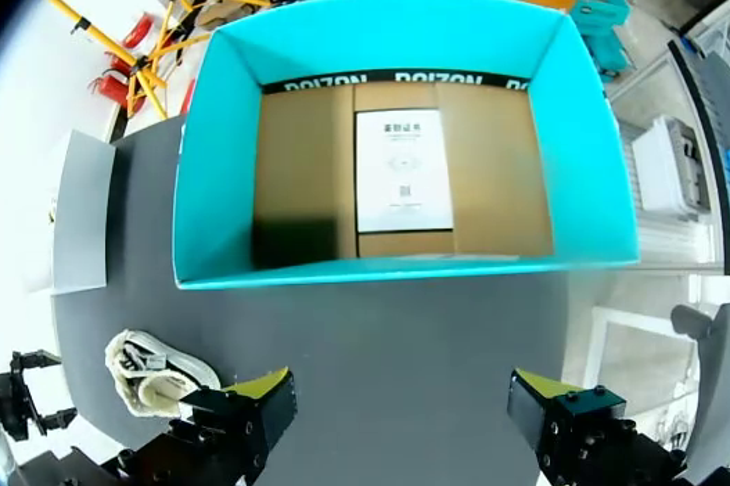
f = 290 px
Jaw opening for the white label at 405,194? 11.2 cm.
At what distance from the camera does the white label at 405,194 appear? 34.7 cm.
